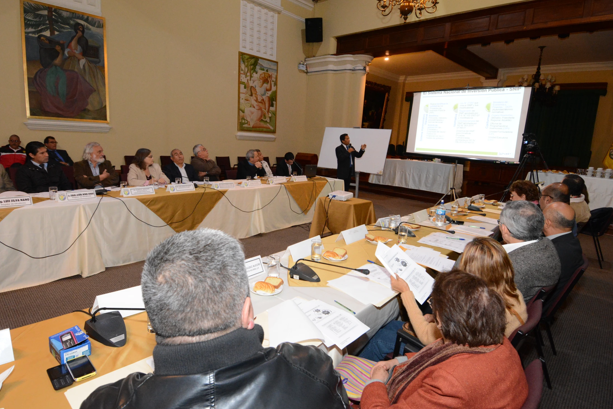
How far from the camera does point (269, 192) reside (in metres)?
4.43

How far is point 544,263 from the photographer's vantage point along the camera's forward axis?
69.4 inches

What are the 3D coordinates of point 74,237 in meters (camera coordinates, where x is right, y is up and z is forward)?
(-2.02, -0.29, 2.87)

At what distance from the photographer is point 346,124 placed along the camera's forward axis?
26.4 ft

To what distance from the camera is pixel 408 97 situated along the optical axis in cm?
1194

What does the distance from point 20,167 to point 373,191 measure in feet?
22.9

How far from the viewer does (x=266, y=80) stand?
24.5ft

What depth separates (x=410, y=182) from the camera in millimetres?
7903

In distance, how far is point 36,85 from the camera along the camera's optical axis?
4.64 m

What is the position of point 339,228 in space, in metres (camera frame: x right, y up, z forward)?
(0.40, -0.29, 3.99)

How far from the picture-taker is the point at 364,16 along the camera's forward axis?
717cm

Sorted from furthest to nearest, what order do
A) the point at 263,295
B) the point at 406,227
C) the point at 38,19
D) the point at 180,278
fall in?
1. the point at 38,19
2. the point at 406,227
3. the point at 263,295
4. the point at 180,278

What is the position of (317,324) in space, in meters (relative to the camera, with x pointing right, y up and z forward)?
(0.04, -0.45, 1.26)

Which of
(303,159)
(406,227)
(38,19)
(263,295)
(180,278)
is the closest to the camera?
(180,278)

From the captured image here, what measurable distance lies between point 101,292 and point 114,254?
526 mm

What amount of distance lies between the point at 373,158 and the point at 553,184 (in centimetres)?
371

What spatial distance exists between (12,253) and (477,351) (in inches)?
127

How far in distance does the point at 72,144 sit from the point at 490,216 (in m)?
5.88

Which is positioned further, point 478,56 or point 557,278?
point 478,56

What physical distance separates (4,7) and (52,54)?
0.67 metres

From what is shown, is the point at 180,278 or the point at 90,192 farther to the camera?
the point at 90,192

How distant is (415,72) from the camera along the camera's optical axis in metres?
11.4

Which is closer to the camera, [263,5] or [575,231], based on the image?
[575,231]
